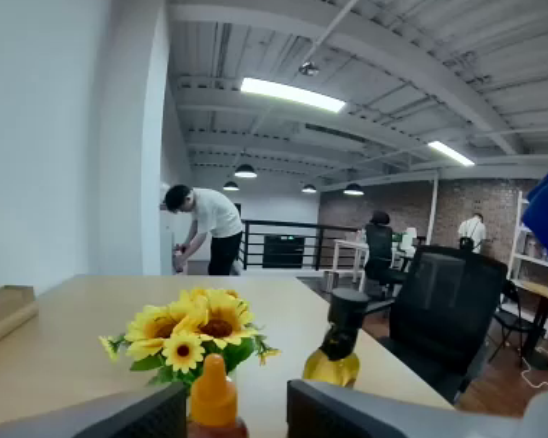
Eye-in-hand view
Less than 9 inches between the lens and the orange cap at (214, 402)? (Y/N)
Y
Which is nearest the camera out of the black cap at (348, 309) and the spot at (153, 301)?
Should be the black cap at (348, 309).
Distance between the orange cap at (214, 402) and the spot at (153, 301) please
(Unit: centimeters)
Around 55.7 centimeters, point to point.
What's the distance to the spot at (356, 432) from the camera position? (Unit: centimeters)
Roughly 5.7 centimeters.
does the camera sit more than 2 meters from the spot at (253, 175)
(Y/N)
Y
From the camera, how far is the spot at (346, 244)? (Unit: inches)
About 133.2 inches from the camera.
